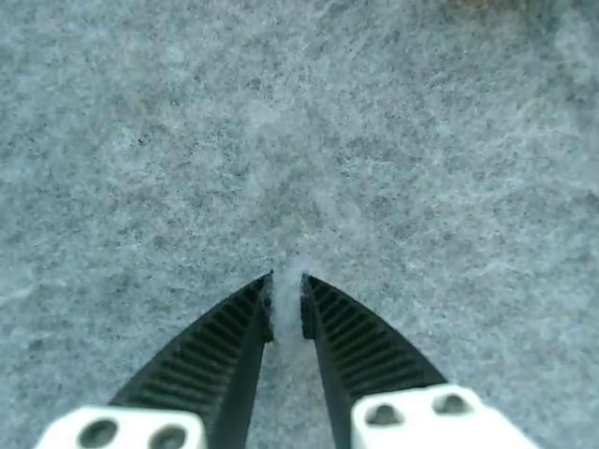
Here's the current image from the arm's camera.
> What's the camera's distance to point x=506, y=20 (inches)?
5.3 in.
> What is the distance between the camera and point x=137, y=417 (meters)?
0.071 m.
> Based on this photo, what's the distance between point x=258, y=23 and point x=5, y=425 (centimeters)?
16.0 cm.
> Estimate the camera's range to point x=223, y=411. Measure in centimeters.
7.8 cm.
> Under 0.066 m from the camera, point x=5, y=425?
No.
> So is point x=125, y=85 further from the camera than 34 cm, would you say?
No.
